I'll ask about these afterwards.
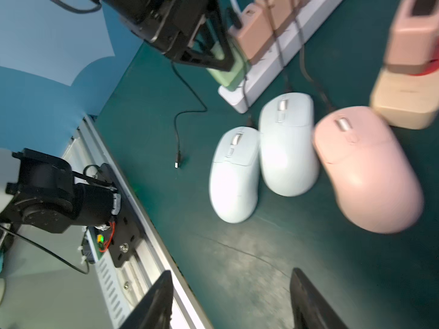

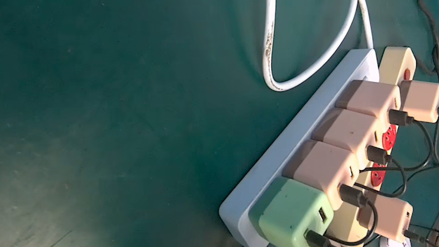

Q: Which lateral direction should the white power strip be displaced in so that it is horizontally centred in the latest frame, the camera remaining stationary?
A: left
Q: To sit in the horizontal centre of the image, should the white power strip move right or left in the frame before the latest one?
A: left
